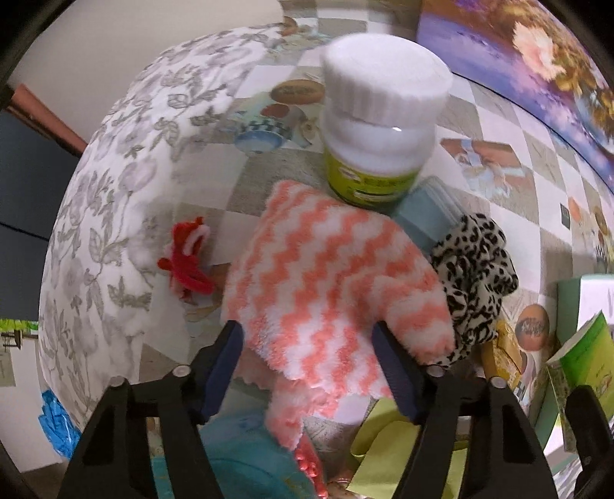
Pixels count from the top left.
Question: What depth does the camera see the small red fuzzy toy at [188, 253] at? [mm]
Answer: 141mm.

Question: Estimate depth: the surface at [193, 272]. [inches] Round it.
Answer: 6in.

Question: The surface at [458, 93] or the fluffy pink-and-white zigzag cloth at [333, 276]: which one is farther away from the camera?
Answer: The surface at [458, 93].

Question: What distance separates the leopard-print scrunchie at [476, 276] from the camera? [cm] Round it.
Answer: 10cm.

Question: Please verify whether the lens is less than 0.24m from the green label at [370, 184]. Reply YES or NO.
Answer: YES.

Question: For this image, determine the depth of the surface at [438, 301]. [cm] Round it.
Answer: 9cm.

